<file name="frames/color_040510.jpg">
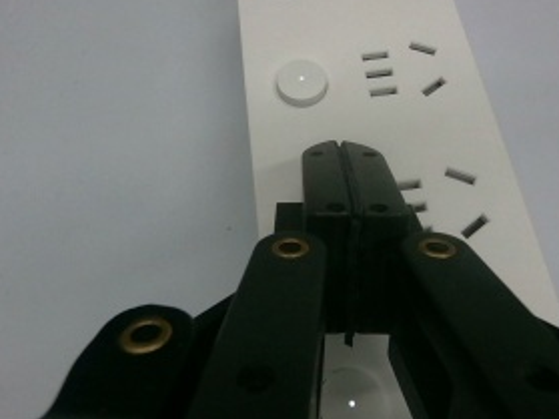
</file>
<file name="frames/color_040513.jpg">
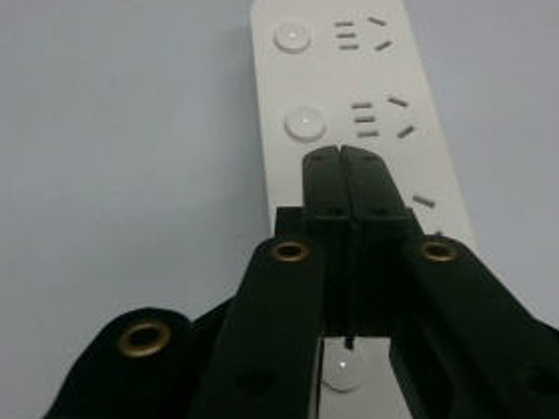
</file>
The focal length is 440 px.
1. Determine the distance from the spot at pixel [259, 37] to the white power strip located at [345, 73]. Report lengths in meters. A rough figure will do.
0.04 metres
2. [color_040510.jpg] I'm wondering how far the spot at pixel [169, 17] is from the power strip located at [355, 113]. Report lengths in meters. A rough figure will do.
0.11 metres
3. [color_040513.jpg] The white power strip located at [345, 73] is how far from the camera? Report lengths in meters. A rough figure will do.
0.17 metres
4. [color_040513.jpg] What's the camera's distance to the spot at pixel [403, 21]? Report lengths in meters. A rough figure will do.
0.18 metres
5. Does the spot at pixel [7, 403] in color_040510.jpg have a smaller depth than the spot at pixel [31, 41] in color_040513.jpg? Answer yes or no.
yes
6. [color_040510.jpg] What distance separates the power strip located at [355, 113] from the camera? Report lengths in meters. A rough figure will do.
0.12 metres
